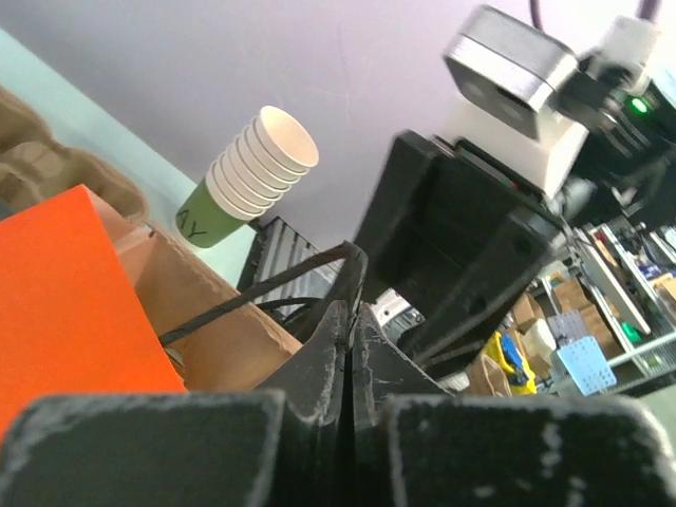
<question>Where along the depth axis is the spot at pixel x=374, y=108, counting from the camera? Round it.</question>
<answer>69 cm.</answer>
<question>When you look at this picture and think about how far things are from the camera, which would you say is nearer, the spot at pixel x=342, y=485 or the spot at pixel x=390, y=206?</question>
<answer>The spot at pixel x=342, y=485.</answer>
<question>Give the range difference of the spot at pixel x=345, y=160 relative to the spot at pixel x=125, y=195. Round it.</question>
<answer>26 cm.</answer>
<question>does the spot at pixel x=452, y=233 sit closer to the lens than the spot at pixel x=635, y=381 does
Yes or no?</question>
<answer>Yes.</answer>
